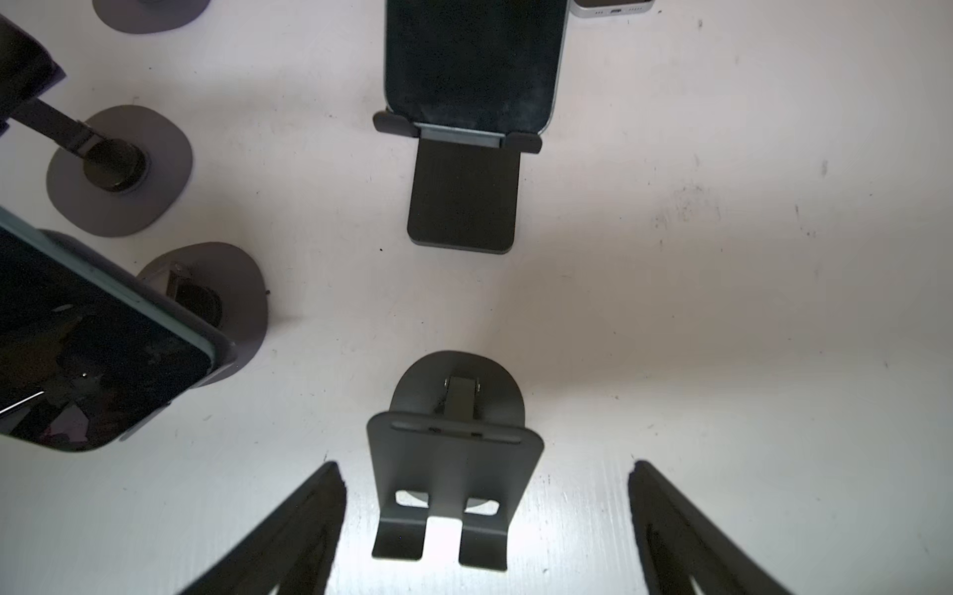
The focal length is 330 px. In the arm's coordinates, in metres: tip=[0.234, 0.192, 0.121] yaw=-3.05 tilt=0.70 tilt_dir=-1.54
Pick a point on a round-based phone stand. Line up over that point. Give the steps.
Round-based phone stand: pixel (110, 197)
Where the gripper would land: (482, 461)
Gap right in the picture ≈ -0.234 m
Gap up in the picture ≈ 0.132 m
Picture right, in the arm's axes = (cos(yaw), sin(yaw)) = (cos(-3.05), sin(-3.05)) = (-0.996, -0.091)
Picture up, in the arm's axes = (-sin(yaw), cos(yaw)) = (0.091, -0.996)
Move = gap right · picture right + gap up · picture up = -0.234 · (-0.996, -0.091) + 0.132 · (0.091, -0.996) = (0.245, -0.110) m
Goal = tip + move = (0.234, 0.192) + (0.245, -0.110) = (0.479, 0.082) m
Distance to move = √(0.245² + (-0.110)²) = 0.269 m
Lined up before moving (within 0.02 m)? 0.269 ≥ 0.02, so no
